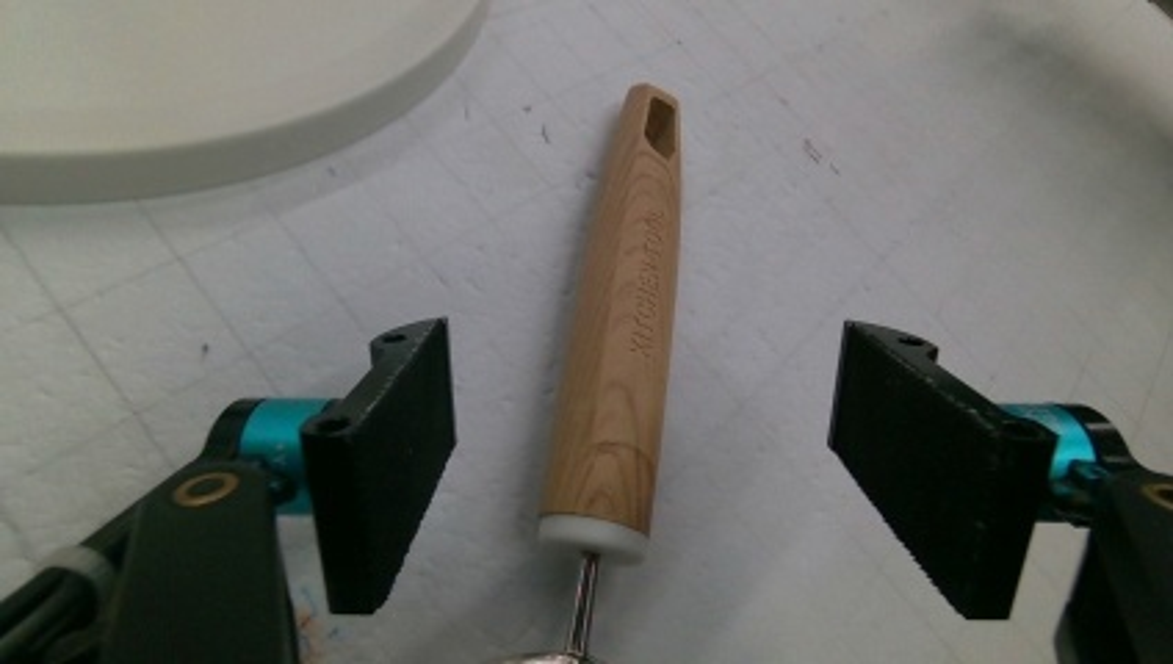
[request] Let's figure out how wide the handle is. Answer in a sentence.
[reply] A grasp on the handle requires a jaw opening of about 2.0 cm.
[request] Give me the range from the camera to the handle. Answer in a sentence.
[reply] The distance between the lens and the handle is 10.9 cm.
